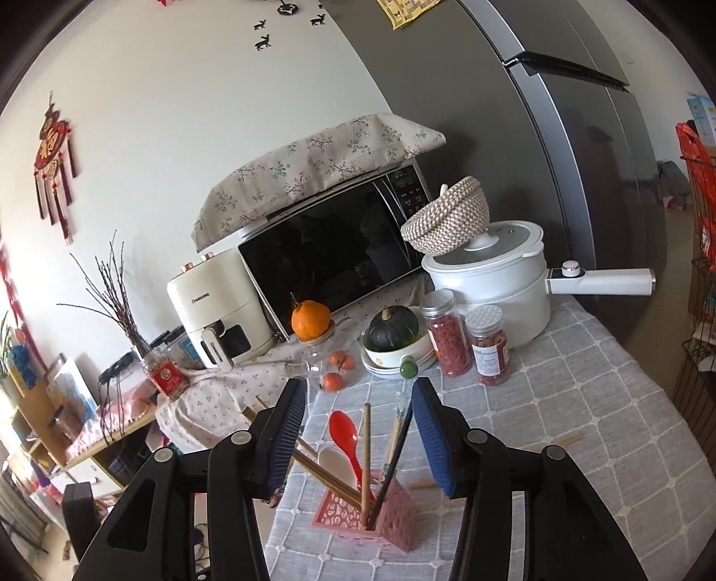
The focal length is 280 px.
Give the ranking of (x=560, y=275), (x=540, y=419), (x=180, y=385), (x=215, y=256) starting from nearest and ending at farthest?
(x=540, y=419) → (x=560, y=275) → (x=215, y=256) → (x=180, y=385)

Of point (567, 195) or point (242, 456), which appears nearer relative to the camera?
point (242, 456)

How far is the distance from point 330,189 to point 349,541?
2.082 ft

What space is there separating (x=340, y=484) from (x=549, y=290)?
1.407 ft

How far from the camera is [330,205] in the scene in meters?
0.56

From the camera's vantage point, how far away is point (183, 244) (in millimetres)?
766

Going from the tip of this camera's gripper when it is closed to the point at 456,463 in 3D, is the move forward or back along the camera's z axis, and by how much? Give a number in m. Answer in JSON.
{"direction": "back", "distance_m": 0.062}

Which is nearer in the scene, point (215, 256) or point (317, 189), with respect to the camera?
point (317, 189)

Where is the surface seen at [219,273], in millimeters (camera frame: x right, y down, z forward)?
(-344, -101, 609)

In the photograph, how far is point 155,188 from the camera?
0.68 m

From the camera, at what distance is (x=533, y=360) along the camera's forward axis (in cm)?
38.5

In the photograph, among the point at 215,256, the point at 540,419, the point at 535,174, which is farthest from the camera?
the point at 215,256

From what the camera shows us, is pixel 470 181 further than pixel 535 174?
No

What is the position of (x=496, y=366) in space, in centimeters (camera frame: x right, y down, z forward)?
(20.5, 7.9, 37.3)

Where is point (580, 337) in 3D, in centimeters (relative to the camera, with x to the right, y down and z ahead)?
(38.0, 4.0, 36.3)

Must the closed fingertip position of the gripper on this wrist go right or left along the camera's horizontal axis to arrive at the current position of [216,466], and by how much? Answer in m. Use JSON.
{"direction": "left", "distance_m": 0.041}

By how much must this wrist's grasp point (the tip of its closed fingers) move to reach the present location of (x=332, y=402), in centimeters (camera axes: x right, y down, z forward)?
(-5.6, 14.1, 40.9)

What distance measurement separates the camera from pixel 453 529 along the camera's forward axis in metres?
0.23

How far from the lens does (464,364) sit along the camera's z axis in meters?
0.45

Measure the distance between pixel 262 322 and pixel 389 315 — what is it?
0.36m

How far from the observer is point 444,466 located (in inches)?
2.73

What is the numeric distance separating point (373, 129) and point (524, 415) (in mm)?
614

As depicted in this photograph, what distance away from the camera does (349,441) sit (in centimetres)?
25.6

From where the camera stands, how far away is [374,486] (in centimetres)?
24.9

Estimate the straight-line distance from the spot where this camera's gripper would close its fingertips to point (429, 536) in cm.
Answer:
25.3

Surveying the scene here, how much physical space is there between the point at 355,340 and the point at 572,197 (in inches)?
21.94

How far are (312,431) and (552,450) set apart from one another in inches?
18.79
